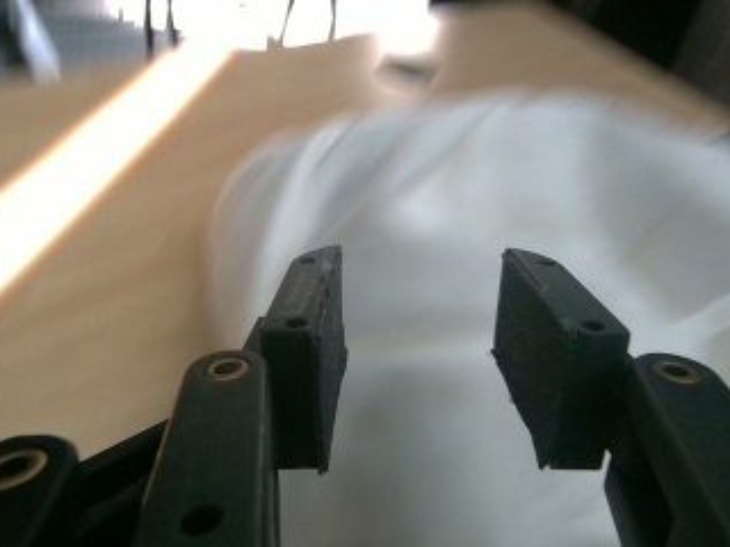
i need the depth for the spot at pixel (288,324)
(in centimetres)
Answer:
~7.9 centimetres.
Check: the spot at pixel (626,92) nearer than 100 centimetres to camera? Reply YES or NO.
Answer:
YES.
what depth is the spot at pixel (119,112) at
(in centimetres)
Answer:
~34.3 centimetres.
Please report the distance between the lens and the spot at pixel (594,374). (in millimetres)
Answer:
~74 millimetres.
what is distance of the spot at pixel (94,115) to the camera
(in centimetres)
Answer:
~33.8 centimetres.
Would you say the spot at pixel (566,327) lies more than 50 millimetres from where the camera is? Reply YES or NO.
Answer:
YES.
